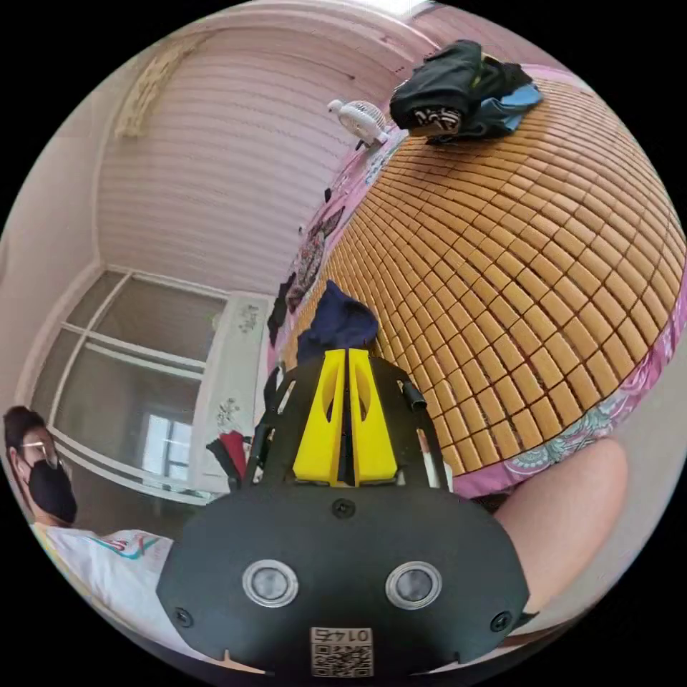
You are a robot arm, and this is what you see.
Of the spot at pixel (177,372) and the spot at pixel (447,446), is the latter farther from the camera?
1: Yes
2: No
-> 2
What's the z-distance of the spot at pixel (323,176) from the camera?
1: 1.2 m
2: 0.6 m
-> 1
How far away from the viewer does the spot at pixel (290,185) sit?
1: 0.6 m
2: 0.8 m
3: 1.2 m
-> 3
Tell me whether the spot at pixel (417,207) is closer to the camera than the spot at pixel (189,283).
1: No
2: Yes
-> 2
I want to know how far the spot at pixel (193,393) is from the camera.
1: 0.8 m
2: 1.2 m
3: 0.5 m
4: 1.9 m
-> 2
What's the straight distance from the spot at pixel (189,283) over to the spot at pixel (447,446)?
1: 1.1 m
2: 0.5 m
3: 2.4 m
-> 3
